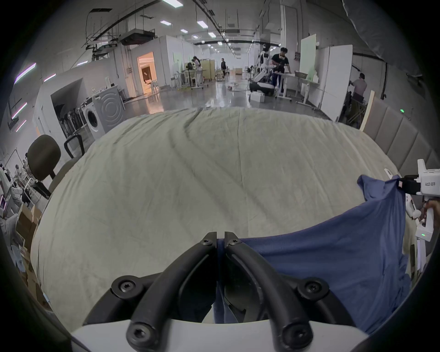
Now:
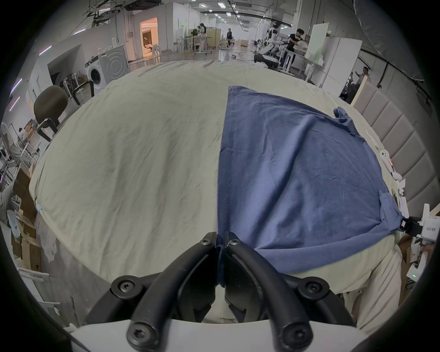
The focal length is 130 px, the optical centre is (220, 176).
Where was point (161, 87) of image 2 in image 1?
[125, 182]
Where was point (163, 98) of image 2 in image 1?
[123, 218]
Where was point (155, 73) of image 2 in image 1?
[130, 141]
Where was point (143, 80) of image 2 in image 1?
[115, 154]
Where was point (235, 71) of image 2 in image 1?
[224, 130]
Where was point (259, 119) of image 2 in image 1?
hidden
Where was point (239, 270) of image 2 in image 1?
on the gripper
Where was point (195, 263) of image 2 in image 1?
on the gripper
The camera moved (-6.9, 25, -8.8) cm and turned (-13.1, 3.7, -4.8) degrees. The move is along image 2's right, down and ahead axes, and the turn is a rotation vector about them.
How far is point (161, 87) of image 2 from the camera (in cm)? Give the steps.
In image 1: (125, 182)
Lens distortion: too large to triangulate
Depth by eye ≈ 36.8 cm
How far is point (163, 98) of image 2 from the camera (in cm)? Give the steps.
In image 1: (123, 218)
Lens distortion: too large to triangulate
Depth by eye ≈ 31.5 cm
